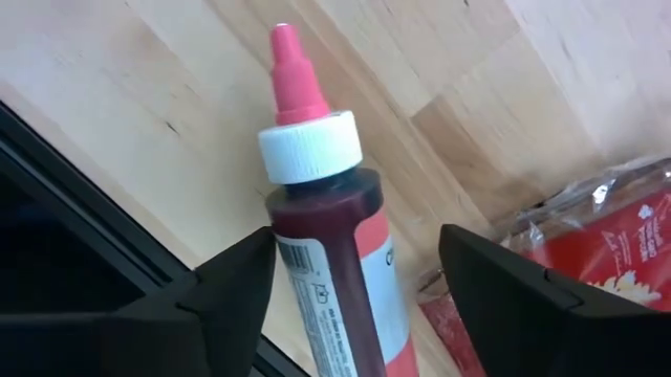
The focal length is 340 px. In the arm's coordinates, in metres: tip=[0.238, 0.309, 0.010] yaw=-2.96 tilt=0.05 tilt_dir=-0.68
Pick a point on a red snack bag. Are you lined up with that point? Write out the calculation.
Red snack bag: at (587, 241)
Spot straight below the gripper: (368, 246)
Error right in the picture ≈ 0.074 m
Error up in the picture ≈ -0.001 m
Picture right, in the arm's axes = (cos(yaw), sin(yaw)) = (cos(-2.96), sin(-2.96)) = (-0.984, -0.181)
Picture up, in the arm's axes = (-sin(yaw), cos(yaw)) = (0.181, -0.984)
Move = error right × picture right + error up × picture up = 0.074 × (-0.984, -0.181) + (-0.001) × (0.181, -0.984) = (-0.073, -0.012) m
Target = tip + move = (0.238, 0.309) + (-0.073, -0.012) = (0.165, 0.297) m
Length of the move = √((-0.073)² + (-0.012)²) = 0.074 m
Lined up (within 0.02 m)? 0.074 ≥ 0.02, so no
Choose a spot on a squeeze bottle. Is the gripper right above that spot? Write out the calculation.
Squeeze bottle: at (330, 261)
Spot straight below the gripper: (368, 246)
Error right in the picture ≈ -0.011 m
Error up in the picture ≈ 0.007 m (measured parallel to the ground, though from here the point appears below the landing spot)
Picture right, in the arm's axes = (cos(yaw), sin(yaw)) = (cos(-2.96), sin(-2.96)) = (-0.984, -0.181)
Picture up, in the arm's axes = (-sin(yaw), cos(yaw)) = (0.181, -0.984)
Move = error right × picture right + error up × picture up = -0.011 × (-0.984, -0.181) + 0.007 × (0.181, -0.984) = (0.012, -0.005) m
Target = tip + move = (0.238, 0.309) + (0.012, -0.005) = (0.250, 0.304) m
Length of the move = √(0.012² + (-0.005)²) = 0.013 m
Lined up (within 0.02 m)? 0.013 < 0.02, so yes
